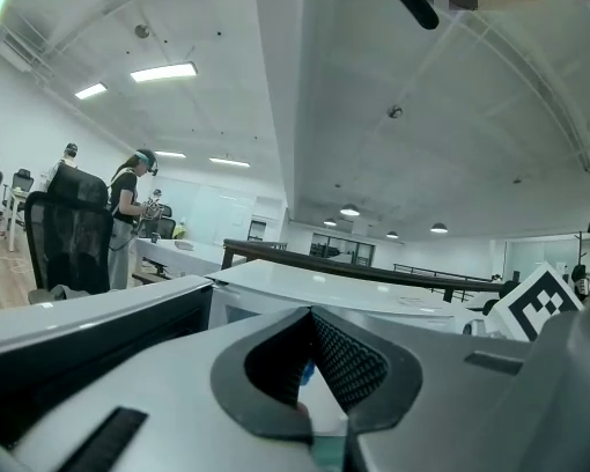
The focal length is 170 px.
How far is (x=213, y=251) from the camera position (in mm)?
1896

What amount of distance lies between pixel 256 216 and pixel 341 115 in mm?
3726

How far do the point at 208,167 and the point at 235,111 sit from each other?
2438 mm

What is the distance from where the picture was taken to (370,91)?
6.450 feet

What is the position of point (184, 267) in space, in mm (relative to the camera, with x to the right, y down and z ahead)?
(-975, 289, 1407)

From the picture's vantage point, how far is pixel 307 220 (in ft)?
20.71

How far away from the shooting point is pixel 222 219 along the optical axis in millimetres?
4959

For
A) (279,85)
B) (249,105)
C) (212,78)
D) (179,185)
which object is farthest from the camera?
(179,185)

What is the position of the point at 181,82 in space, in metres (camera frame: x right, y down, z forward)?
(-2.189, -2.820, 2.263)

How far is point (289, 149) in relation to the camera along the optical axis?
1902 millimetres

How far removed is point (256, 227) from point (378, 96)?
14.814ft

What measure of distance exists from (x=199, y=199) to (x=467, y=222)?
27.563 ft

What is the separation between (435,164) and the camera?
307.2 cm

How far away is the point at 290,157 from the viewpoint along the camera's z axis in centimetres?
211.2

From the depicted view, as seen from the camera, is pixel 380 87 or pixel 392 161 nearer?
pixel 380 87

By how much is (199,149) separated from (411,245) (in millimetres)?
8410

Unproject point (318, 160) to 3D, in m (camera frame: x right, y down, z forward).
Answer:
(0.619, -2.013, 4.343)

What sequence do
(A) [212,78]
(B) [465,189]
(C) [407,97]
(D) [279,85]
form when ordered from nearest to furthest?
(D) [279,85] → (C) [407,97] → (A) [212,78] → (B) [465,189]

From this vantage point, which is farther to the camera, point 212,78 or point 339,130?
point 339,130

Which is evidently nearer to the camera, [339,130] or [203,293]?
[203,293]

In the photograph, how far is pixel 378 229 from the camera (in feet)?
19.28

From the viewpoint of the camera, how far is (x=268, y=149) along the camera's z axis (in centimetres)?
442.7

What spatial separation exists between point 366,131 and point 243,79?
7.879ft
